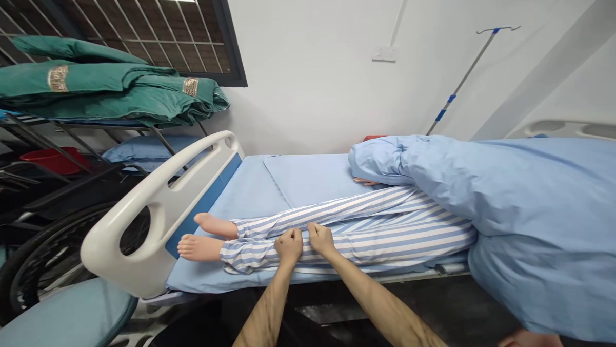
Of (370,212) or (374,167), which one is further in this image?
(374,167)

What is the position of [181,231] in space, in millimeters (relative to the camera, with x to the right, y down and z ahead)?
(-404, 247, 524)

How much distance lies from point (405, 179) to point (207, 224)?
746 millimetres

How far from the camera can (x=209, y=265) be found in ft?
1.52

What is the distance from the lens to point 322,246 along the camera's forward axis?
38.7 cm

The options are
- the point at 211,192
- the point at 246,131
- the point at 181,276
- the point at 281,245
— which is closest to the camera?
the point at 281,245

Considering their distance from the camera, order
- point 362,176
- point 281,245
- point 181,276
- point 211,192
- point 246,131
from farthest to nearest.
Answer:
point 246,131
point 362,176
point 211,192
point 181,276
point 281,245

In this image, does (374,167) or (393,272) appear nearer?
(393,272)

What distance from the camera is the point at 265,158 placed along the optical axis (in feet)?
3.51

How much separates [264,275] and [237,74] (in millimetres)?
1519

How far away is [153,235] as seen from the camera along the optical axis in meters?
0.45

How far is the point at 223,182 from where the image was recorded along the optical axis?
81.1cm

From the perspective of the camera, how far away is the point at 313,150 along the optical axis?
162.3 cm

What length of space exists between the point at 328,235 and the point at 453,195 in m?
0.40

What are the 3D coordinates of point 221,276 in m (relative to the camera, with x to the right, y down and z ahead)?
(-0.240, 0.380, 0.445)

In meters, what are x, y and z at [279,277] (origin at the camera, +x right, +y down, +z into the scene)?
(-0.063, 0.305, 0.346)

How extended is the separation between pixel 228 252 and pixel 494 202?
27.34 inches

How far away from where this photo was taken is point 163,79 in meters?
0.91

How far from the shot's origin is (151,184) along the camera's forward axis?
44.5 centimetres

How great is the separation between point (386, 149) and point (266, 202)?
61.9 cm

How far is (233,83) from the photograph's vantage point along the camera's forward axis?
120.1cm

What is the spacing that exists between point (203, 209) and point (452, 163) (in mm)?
900
